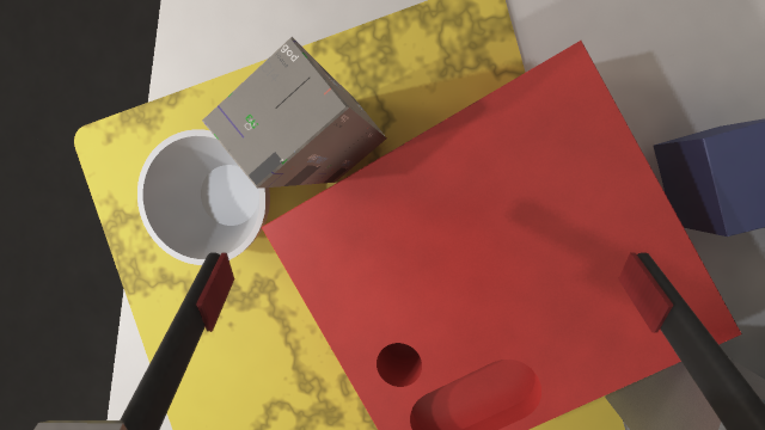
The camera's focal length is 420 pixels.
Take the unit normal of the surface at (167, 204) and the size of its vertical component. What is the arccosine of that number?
67°
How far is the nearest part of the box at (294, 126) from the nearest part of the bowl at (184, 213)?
0.022 metres
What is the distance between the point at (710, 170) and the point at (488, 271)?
0.123 metres
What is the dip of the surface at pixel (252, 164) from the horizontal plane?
0°
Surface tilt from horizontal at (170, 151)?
77°
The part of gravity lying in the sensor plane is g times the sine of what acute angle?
9°
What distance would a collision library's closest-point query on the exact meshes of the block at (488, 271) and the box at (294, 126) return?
0.007 metres
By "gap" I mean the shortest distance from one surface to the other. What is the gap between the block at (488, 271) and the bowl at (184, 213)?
0.009 metres
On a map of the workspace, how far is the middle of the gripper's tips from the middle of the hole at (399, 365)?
0.077 metres
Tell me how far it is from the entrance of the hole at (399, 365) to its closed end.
0.035 metres
